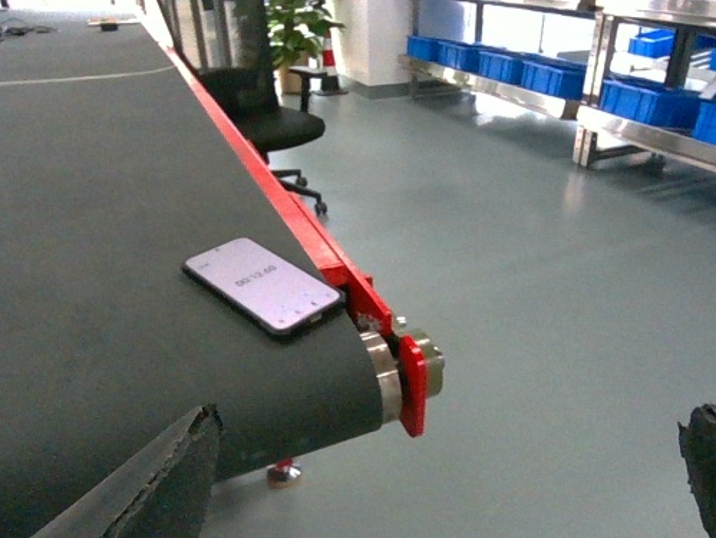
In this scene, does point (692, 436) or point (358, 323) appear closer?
point (692, 436)

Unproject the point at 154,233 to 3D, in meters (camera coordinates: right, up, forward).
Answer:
(-0.238, 0.041, 0.696)

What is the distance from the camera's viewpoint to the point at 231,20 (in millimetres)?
2575

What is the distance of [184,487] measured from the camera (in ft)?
0.280

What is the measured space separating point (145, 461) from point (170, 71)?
5.449 ft

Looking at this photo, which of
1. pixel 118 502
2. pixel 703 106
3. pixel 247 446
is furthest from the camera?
pixel 703 106

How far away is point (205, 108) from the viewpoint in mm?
1207

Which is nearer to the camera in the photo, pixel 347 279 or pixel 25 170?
pixel 347 279

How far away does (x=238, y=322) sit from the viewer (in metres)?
0.521

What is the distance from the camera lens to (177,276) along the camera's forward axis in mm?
600

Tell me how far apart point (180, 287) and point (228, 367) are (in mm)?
146

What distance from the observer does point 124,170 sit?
0.900m

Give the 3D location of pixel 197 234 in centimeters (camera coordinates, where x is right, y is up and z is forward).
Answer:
(-18.6, 3.9, 68.8)

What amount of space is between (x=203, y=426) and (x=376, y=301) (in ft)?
1.494

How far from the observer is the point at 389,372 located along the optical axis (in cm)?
48.5

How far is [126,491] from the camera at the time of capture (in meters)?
0.077

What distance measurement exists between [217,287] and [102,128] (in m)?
0.694

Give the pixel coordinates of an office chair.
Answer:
[237, 52]
